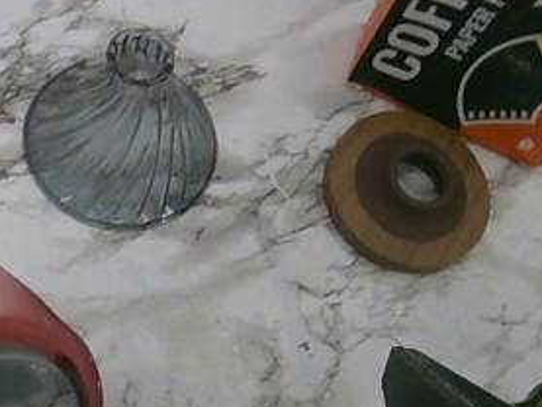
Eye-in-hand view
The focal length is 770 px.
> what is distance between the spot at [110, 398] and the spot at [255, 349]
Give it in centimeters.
8.1 centimeters
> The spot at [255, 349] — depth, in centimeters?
40.7 centimeters
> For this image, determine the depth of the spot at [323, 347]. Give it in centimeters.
41.8 centimeters
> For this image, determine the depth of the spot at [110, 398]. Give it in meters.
0.375 meters
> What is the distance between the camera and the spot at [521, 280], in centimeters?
47.0 centimeters
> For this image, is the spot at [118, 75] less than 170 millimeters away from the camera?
no
